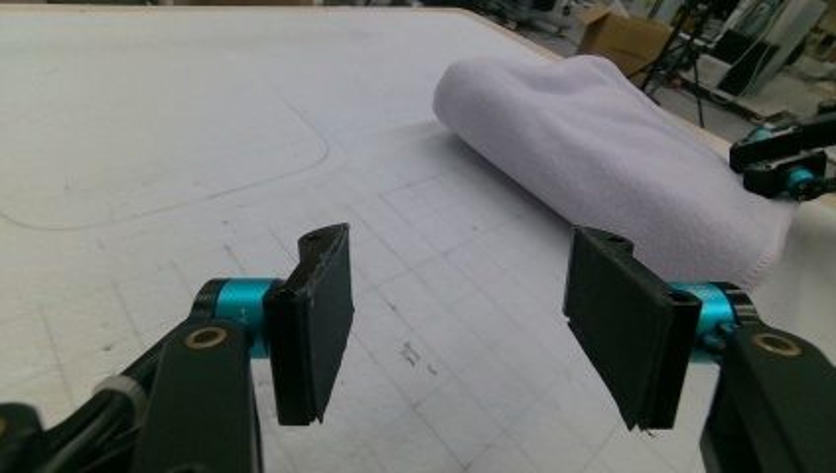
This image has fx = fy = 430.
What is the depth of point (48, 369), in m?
0.123
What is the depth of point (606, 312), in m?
0.087
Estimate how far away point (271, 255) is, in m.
0.173
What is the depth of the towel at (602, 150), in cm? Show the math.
Physical span: about 17.6 cm
Endpoints: (479, 59), (766, 273)
Apparent span = sqrt((766 - 479)^2 + (273 - 59)^2) = 358 px
Distance from the camera = focal length * physical span / apparent span = 430 * 17.6 / 358 = 21.1 cm
